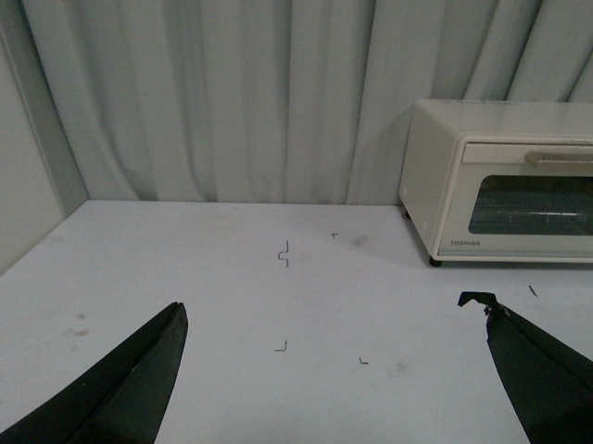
Would you say pixel [174, 172] or the wall located at [23, 186] is farther from the camera?
pixel [174, 172]

Pixel [253, 90] is how far from the camera?
about 580 millimetres

What depth would a depth sensor at the camera report for pixel [554, 307]?
about 478 millimetres

For this image, determine the depth of pixel [231, 331].
about 441 millimetres

Please estimate how far pixel [119, 150] lies from the wall located at [23, 186].
about 154 millimetres

What's the range from the camera to pixel [226, 252]?
about 578 millimetres

Pixel [159, 220] is how far from pixel [554, 307]?
about 618 millimetres

